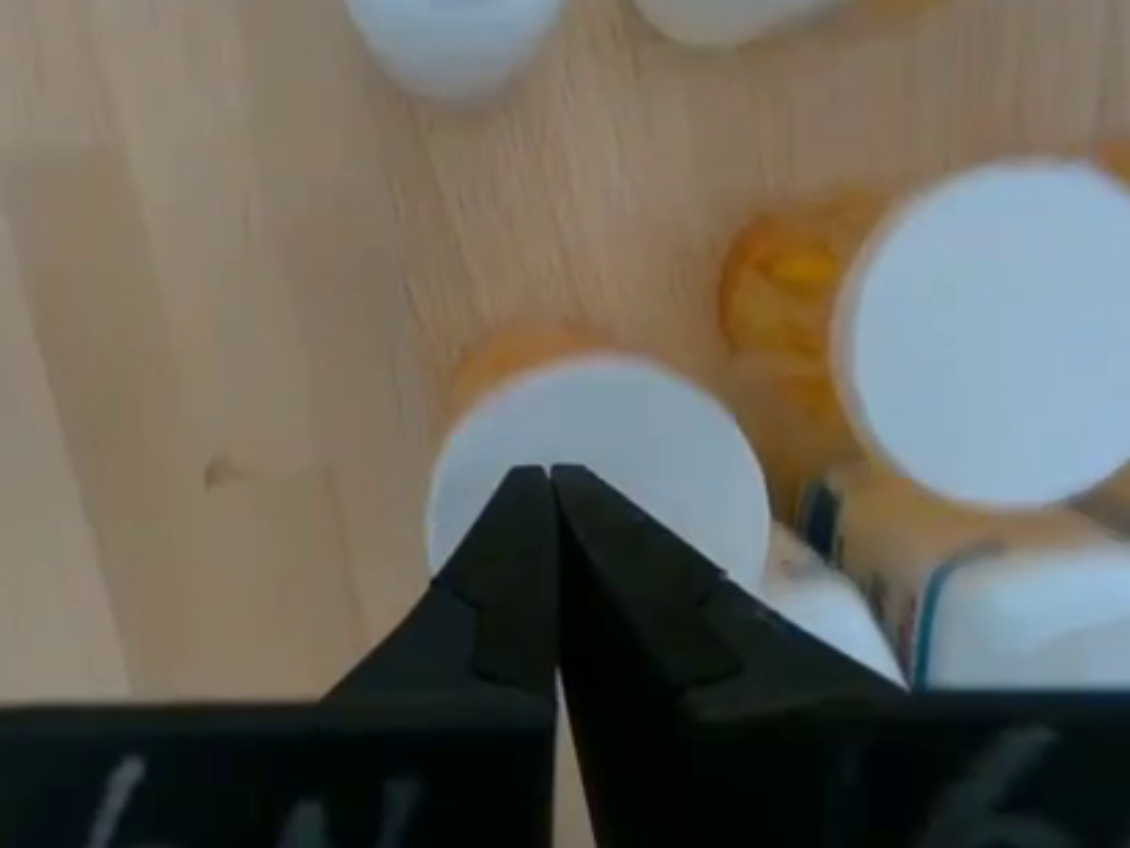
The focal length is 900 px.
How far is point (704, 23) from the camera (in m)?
0.148
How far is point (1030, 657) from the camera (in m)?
0.122
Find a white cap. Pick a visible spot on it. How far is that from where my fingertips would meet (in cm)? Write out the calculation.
Where the fingertips would meet: at (556, 509), depth: about 10.9 cm
White cap: at (1010, 318), depth: about 11.0 cm
Ahead = object depth - fingertip depth = 11.0 - 10.9 = 0.1 cm
Right of the fingertips: about 5.7 cm
Down from the fingertips: about -2.3 cm
Total distance = sqrt(ahead^2 + right^2 + down^2) = sqrt(0.1^2 + 5.7^2 + (-2.3)^2) = 6.1 cm
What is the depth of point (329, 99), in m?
0.307
